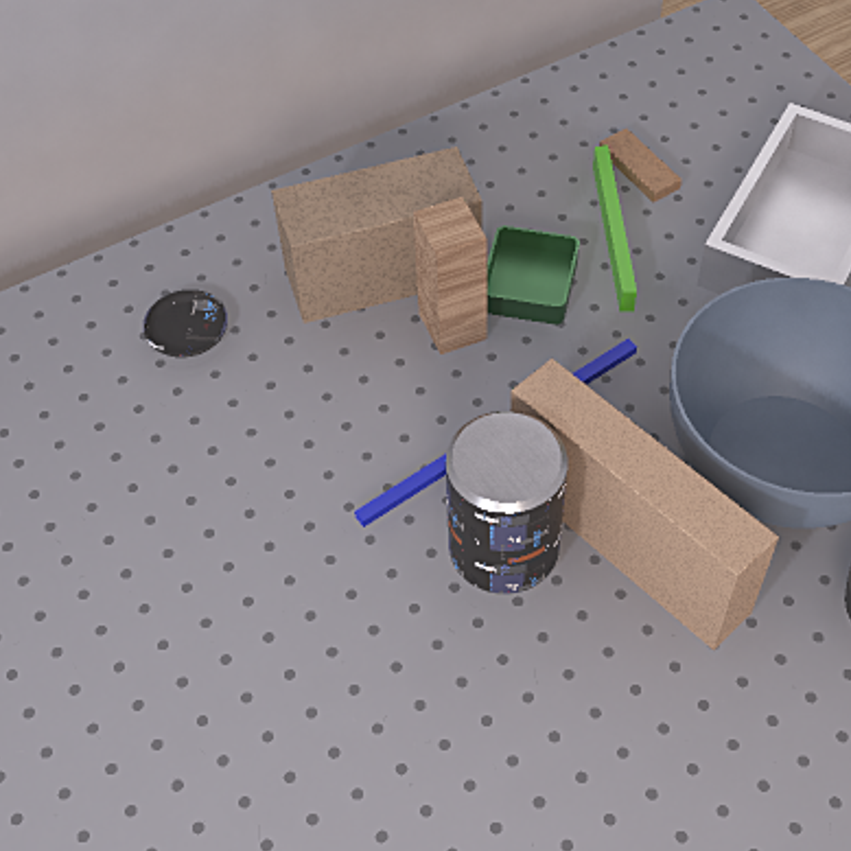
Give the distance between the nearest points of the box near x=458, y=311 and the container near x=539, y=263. ~8 millimetres
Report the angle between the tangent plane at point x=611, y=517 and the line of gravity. ~0°
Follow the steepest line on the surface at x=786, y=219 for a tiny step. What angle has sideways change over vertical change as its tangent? ~90°
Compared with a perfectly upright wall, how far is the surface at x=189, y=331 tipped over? ~90°
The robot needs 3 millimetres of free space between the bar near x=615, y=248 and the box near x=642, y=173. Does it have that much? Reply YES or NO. YES
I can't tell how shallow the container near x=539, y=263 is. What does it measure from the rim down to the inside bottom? ~19 millimetres
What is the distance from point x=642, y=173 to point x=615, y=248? ~95 millimetres
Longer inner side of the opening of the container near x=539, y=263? ~68 millimetres
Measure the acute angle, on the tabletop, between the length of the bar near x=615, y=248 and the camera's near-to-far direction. ~1°
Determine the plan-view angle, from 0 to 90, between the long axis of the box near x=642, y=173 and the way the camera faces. ~30°
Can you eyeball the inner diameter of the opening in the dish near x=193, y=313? ~60 millimetres
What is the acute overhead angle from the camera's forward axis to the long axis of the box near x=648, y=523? ~40°
